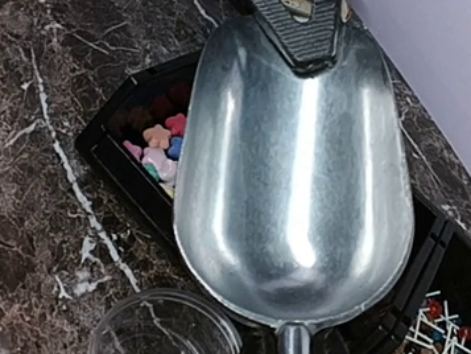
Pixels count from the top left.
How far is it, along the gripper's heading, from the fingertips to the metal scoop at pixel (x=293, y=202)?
4 cm.
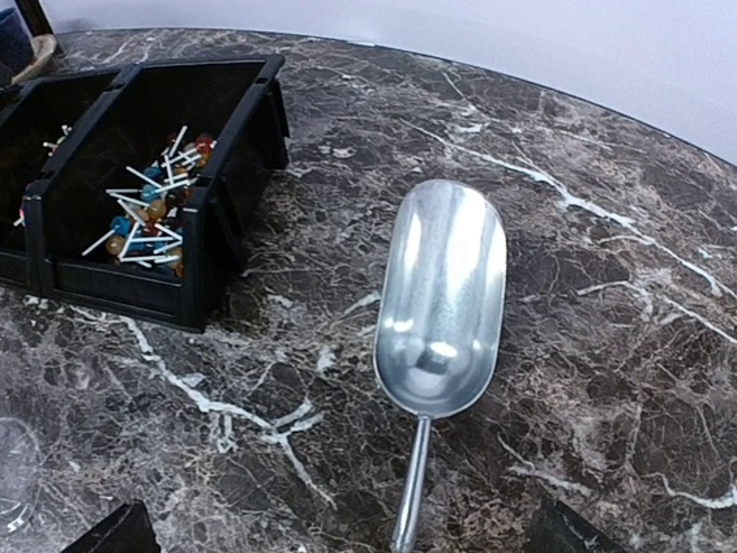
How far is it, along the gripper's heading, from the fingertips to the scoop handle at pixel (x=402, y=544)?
5 cm.
